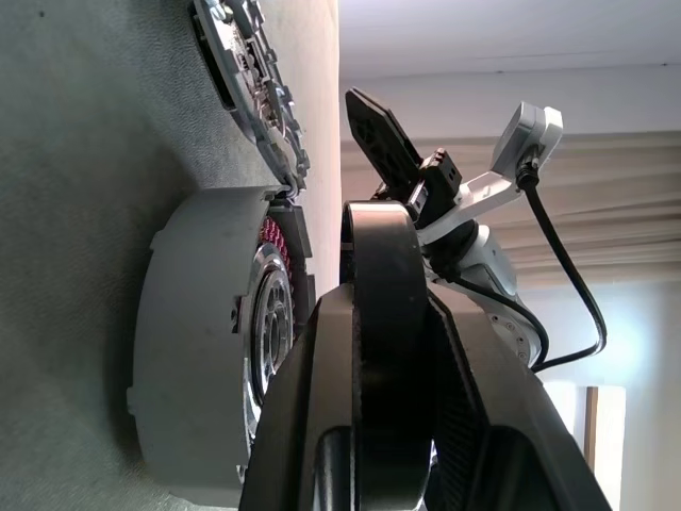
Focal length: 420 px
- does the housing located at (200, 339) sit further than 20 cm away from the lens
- no
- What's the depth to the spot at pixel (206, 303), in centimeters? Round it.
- roughly 10 cm
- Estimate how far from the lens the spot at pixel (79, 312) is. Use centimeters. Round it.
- roughly 8 cm
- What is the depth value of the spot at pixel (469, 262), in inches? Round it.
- roughly 12 in
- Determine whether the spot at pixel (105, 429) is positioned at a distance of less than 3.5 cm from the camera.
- no
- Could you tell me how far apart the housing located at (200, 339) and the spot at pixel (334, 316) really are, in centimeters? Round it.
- roughly 3 cm
